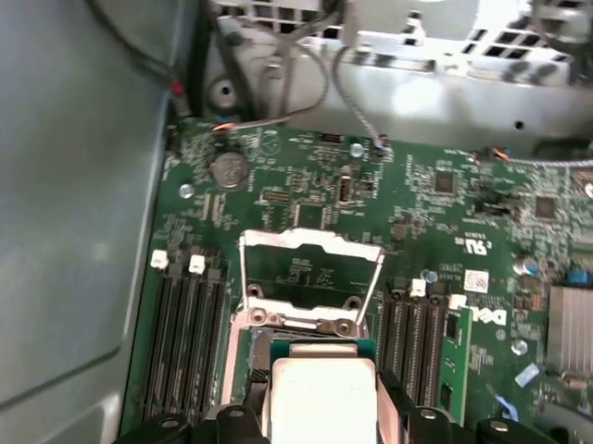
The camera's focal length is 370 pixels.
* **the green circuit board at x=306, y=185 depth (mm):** 211
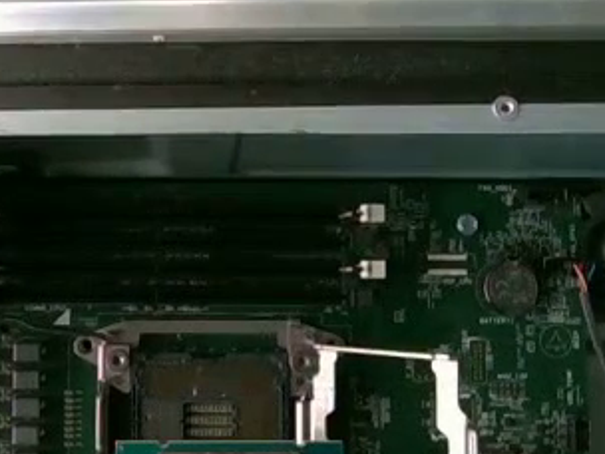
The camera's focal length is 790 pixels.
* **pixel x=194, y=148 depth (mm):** 250
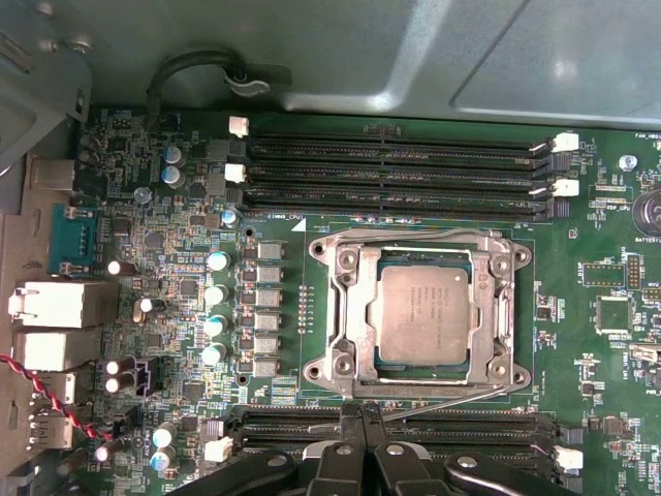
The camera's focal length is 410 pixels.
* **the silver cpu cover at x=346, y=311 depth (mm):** 181
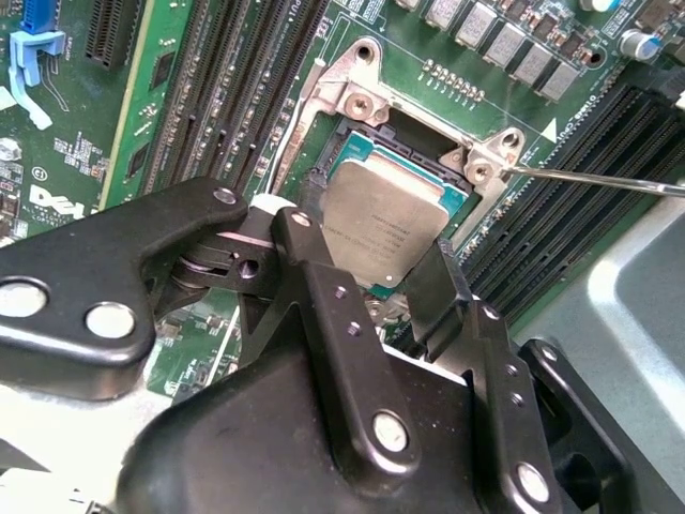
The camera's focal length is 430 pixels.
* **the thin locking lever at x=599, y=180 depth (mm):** 109
